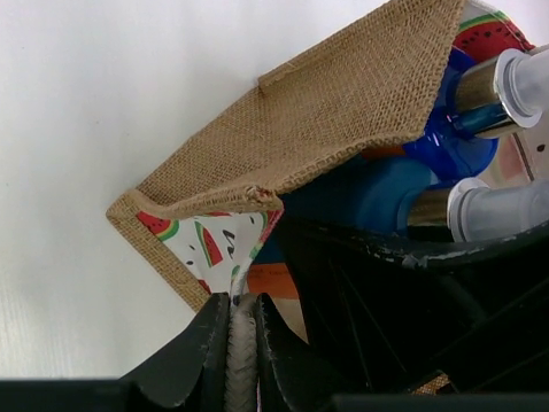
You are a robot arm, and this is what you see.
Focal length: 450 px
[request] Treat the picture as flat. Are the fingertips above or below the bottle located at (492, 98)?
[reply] In the picture, the fingertips are below the bottle located at (492, 98).
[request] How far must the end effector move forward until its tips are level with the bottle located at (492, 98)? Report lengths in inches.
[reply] Around 2.3 in to go.
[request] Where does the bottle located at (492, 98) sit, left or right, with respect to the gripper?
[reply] Right, no doubt.
